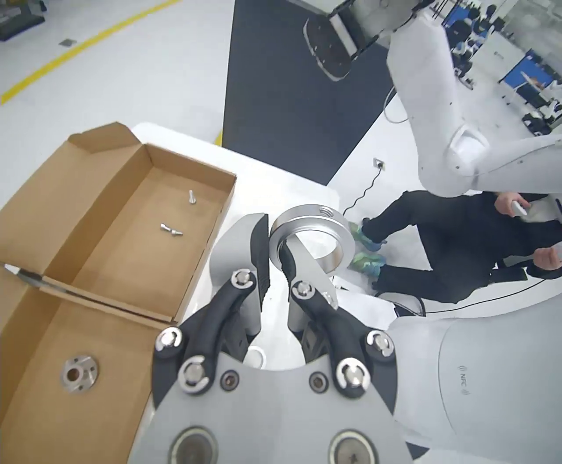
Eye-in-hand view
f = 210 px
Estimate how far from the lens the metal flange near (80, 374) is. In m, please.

The metal flange near (80, 374) sits about 0.289 meters away.

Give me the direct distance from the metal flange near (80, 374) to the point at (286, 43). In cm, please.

Estimated: 116.6 centimeters.

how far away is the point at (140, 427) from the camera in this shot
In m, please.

The camera is 0.280 meters from the point at (140, 427).

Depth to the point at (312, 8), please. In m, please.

0.720 meters from the camera.

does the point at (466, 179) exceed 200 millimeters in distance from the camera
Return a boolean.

true

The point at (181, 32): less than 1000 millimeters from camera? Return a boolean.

false

